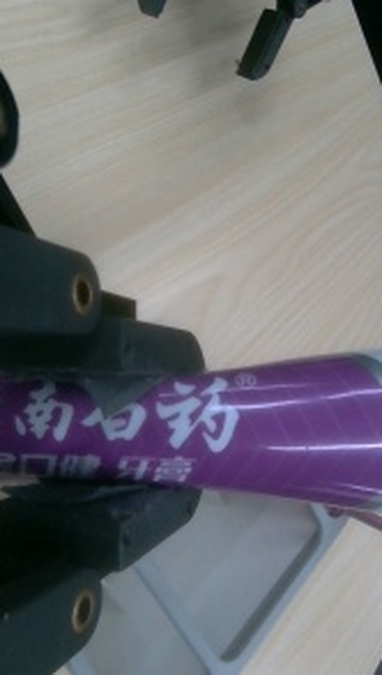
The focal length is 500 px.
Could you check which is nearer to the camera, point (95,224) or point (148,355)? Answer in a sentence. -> Point (148,355) sits closer.
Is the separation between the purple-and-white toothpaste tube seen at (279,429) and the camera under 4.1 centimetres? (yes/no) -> no
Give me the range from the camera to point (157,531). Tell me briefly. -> Looks like 8.2 centimetres.
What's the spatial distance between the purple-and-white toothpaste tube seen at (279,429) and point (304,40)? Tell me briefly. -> Estimated: 42.8 centimetres.
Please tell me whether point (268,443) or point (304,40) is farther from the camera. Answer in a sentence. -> That's point (304,40).
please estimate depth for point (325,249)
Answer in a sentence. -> I'd say 40.9 centimetres.
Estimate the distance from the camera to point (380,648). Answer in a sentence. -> That's 41.5 centimetres.
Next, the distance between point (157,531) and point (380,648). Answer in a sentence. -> That's roughly 44.6 centimetres.
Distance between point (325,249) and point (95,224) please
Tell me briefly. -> Approximately 20.1 centimetres.
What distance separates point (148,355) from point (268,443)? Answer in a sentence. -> It comes to 2.4 centimetres.
